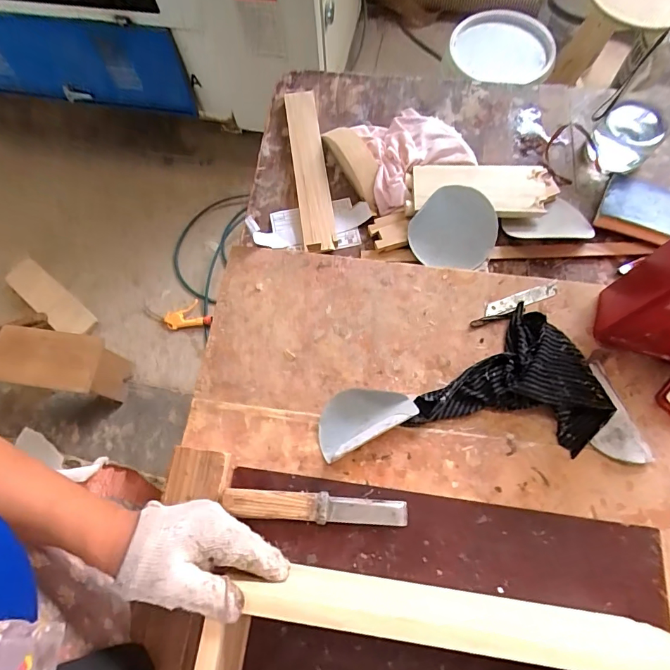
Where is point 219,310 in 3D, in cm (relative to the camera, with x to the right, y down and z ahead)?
(-15.1, -3.3, 53.9)

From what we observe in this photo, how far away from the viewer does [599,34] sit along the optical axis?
127.5 cm

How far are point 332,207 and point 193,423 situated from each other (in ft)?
1.18

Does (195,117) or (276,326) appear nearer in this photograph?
(276,326)

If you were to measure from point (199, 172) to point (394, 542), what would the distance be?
4.611 ft

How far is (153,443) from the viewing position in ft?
4.08

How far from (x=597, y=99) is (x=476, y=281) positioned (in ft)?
1.33

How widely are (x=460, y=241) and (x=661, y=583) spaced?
437 mm

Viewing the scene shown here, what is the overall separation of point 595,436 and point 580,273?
227 millimetres

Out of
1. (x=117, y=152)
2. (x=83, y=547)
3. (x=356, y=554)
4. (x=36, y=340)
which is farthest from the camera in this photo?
(x=117, y=152)

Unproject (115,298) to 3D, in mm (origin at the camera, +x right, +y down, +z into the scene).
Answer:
(-815, -137, 1525)

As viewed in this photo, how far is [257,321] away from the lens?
1.767 ft

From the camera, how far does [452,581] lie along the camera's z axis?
0.42m

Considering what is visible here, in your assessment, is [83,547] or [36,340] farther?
[36,340]

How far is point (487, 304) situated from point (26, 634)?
0.51 meters

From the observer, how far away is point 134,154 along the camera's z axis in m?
1.56

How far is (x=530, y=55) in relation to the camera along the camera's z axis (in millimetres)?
1228

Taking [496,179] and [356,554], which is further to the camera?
[496,179]

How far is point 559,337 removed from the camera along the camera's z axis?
491mm

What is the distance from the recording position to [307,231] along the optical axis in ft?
1.90

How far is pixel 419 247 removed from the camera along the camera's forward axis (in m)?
0.57

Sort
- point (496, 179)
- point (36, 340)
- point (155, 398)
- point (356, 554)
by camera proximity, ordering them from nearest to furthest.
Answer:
1. point (356, 554)
2. point (496, 179)
3. point (36, 340)
4. point (155, 398)

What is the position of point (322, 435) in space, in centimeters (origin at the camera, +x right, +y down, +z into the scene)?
(-1.4, 11.6, 47.7)
